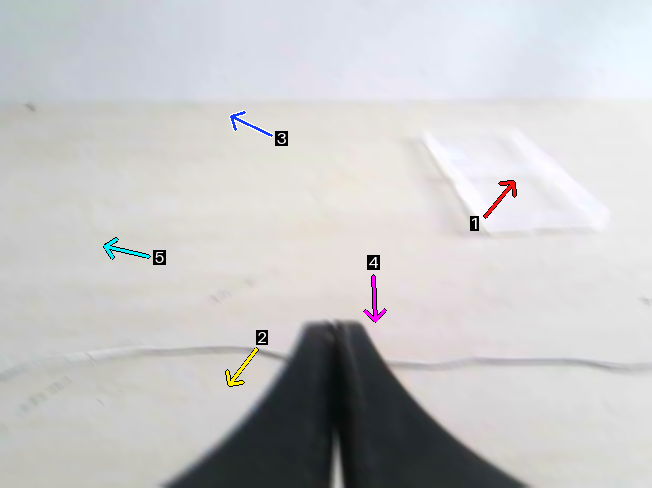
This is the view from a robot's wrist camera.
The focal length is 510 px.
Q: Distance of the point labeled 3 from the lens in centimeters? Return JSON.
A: {"value_cm": 63.1}
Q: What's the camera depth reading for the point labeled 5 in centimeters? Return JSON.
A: {"value_cm": 42.4}
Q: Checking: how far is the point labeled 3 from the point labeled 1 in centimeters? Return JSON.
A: {"value_cm": 33.8}
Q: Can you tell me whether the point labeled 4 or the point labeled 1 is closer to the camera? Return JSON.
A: {"value": "point labeled 4"}
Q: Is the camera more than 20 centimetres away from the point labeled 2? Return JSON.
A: {"value": true}
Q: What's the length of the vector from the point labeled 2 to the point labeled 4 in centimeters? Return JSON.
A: {"value_cm": 11.0}
